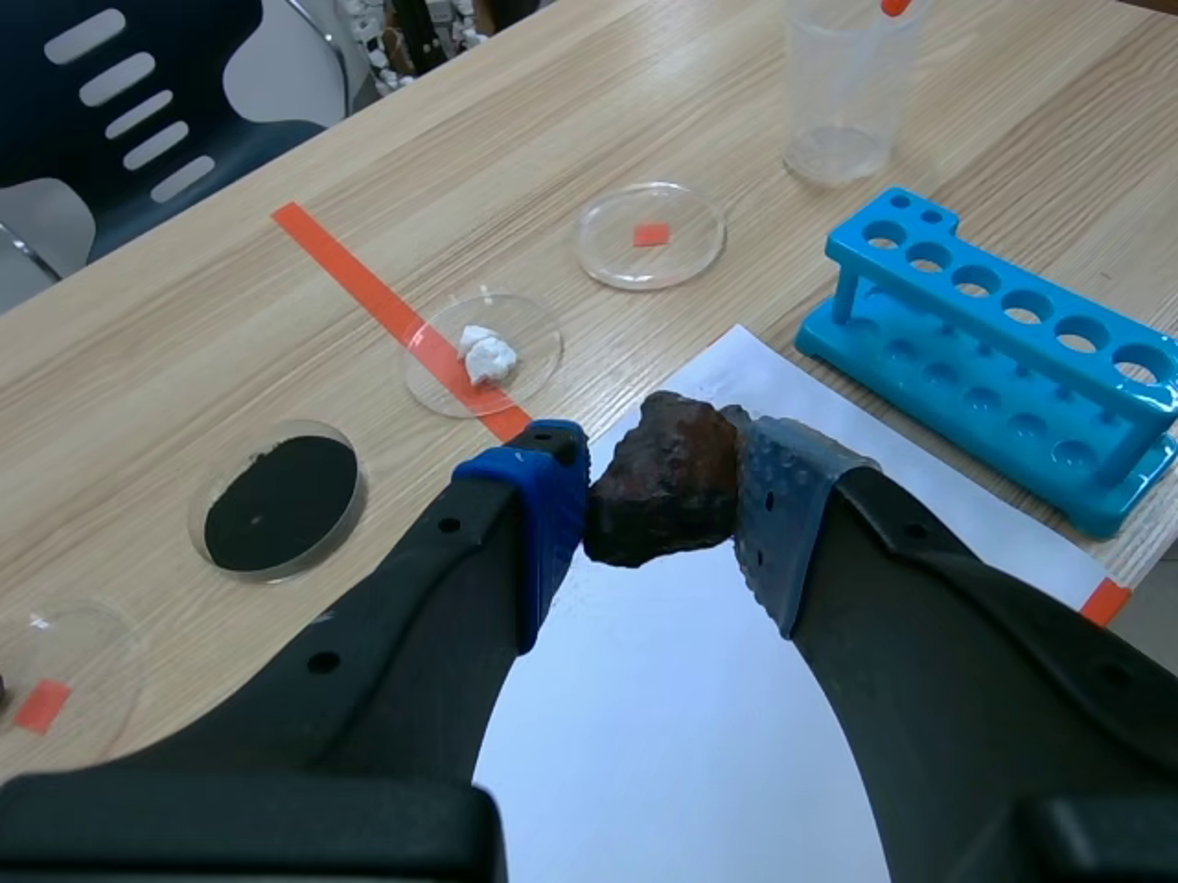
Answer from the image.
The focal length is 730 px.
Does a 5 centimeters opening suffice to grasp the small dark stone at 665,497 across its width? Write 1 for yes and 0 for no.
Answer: 1
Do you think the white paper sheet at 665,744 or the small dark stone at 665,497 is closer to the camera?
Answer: the small dark stone
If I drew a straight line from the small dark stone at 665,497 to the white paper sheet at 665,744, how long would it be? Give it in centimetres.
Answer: 17.8 centimeters
